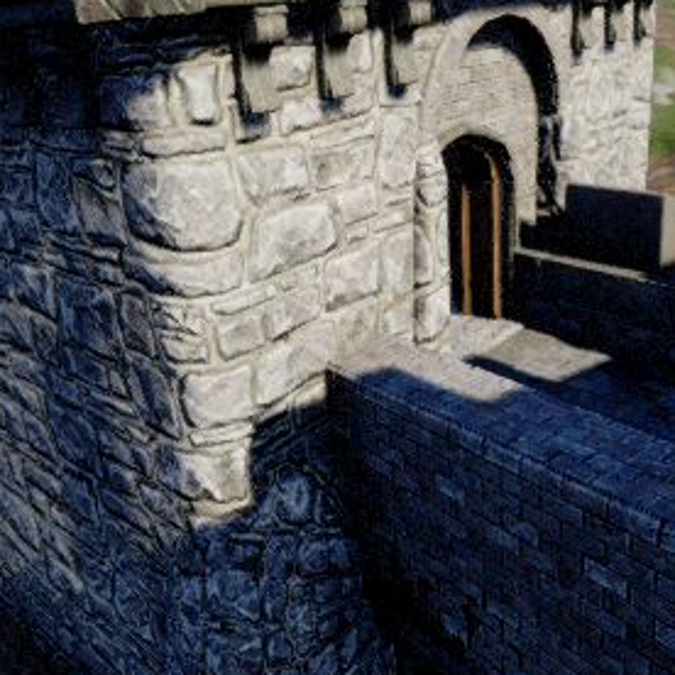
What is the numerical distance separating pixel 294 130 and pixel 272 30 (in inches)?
42.6

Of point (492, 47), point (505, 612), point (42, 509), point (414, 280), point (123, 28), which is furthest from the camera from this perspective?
point (42, 509)

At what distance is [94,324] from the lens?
7.68 metres

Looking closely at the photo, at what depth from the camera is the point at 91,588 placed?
9.97m

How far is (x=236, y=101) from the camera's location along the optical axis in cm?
638

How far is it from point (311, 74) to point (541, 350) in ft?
16.6

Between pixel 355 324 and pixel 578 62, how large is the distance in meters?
5.37

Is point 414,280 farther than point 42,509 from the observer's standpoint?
No

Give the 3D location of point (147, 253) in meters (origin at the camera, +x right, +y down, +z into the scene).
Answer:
(-1.65, -0.74, 6.61)

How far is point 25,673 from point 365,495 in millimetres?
7117

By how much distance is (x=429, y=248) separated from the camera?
8646mm

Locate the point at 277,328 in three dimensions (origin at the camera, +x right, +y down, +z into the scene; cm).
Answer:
(-59, -10, 735)

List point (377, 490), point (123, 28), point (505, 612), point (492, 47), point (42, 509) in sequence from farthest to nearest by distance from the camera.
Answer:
point (42, 509)
point (492, 47)
point (377, 490)
point (505, 612)
point (123, 28)

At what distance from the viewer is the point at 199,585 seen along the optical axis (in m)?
7.68

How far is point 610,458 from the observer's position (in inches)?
239

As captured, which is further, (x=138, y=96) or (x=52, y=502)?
(x=52, y=502)

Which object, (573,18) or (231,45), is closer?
(231,45)

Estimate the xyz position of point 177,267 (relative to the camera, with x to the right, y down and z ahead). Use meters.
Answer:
(-1.38, -0.60, 6.53)

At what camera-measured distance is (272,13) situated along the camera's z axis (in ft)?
19.6

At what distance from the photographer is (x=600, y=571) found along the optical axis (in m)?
5.89

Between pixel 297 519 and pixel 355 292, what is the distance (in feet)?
7.67

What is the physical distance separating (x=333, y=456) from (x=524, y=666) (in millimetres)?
2634

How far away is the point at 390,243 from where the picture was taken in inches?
330
